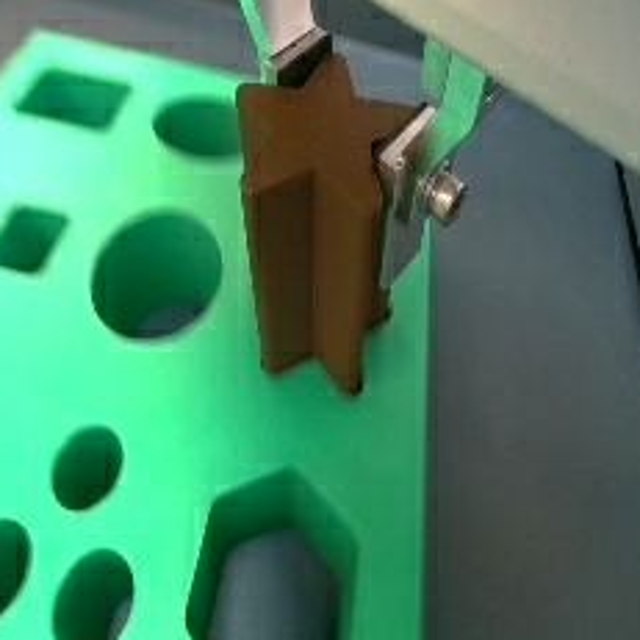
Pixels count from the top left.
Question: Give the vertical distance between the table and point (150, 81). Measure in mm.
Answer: 52

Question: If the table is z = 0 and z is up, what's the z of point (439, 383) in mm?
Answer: 0

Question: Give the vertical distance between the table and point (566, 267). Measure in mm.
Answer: 0

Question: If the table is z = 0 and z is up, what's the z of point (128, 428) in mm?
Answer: 49

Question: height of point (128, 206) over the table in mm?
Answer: 50

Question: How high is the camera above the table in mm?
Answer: 189

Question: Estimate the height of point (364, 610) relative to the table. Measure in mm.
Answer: 49

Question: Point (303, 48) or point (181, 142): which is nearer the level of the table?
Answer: point (181, 142)

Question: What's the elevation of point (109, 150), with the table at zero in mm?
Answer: 51

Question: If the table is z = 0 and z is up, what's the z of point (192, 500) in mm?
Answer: 49

